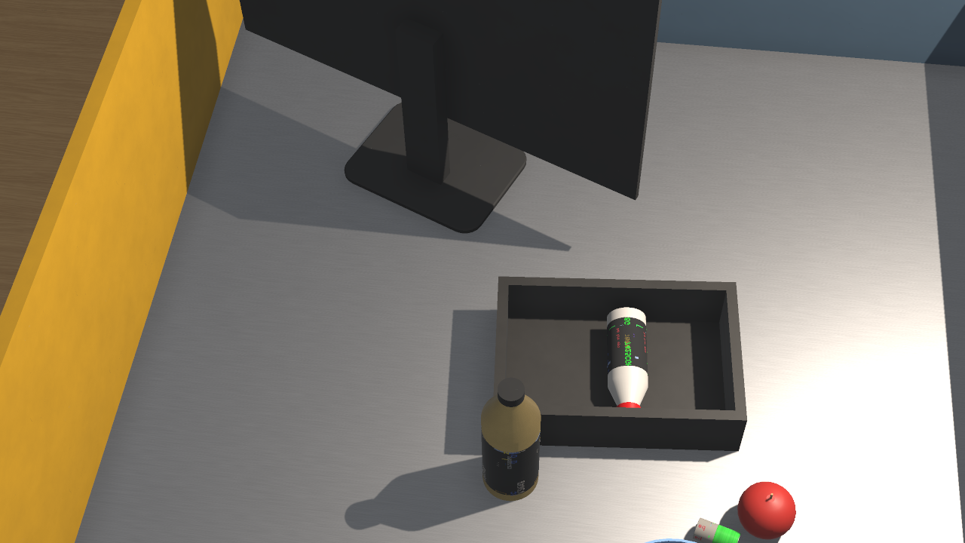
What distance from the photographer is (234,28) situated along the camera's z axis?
2.122 meters

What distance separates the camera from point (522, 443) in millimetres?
1566

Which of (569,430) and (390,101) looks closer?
(569,430)

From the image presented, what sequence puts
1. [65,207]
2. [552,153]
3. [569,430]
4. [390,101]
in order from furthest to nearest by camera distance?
[390,101] > [552,153] > [569,430] > [65,207]

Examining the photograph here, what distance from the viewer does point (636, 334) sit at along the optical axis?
5.752ft

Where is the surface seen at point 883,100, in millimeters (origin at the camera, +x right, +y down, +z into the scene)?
(586, -249, 2047)

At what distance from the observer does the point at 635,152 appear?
1718 millimetres

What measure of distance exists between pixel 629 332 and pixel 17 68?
1.781 meters

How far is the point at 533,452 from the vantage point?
1.602 m

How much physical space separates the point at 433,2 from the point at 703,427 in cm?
60.9

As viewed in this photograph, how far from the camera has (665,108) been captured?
6.704ft

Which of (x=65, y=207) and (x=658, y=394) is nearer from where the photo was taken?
(x=65, y=207)

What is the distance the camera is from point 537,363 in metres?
1.786

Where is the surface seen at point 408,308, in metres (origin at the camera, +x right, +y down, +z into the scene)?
(-0.098, 0.048, 1.843)

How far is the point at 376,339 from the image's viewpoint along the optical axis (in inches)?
71.42

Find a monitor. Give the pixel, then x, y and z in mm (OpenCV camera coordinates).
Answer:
(486, 83), at (5, -238, 1775)

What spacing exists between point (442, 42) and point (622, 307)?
40.7cm

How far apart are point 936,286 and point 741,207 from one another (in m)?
0.278
